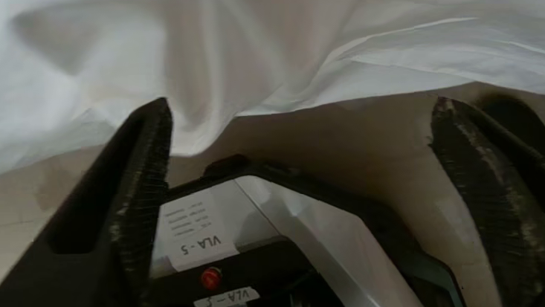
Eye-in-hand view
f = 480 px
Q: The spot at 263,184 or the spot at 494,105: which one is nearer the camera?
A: the spot at 263,184
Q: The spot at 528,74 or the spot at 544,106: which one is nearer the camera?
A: the spot at 528,74
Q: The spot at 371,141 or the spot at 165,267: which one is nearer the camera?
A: the spot at 165,267
